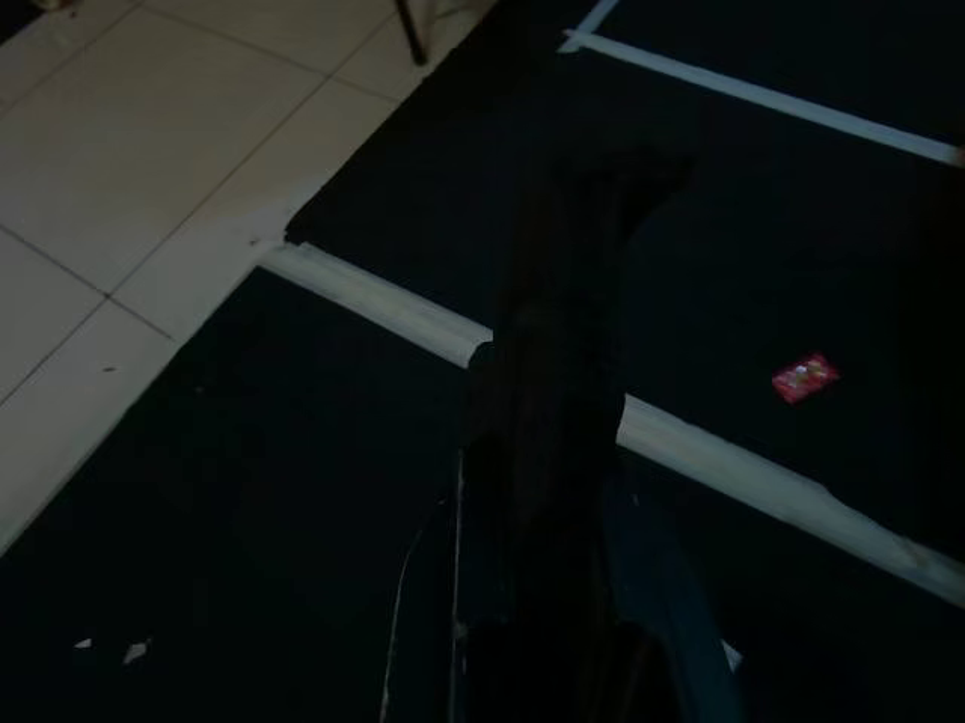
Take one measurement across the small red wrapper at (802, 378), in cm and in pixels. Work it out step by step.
True size ≈ 8.1 cm
Edges: (776, 393), (829, 364)
Size in pixels = √((829 − 776)² + (393 − 364)²) = 60 px
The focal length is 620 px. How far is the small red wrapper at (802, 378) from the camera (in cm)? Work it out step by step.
Depth = focal length × true size / size in pixels = 620 × 8.1 / 60 = 83.7 cm
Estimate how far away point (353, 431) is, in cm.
81.9
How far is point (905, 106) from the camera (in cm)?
97.5
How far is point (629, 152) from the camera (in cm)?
10.0
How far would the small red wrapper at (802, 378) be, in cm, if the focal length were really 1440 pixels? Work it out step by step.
Depth = focal length × true size / size in pixels = 1440 × 8.1 / 60 = 194.4 cm
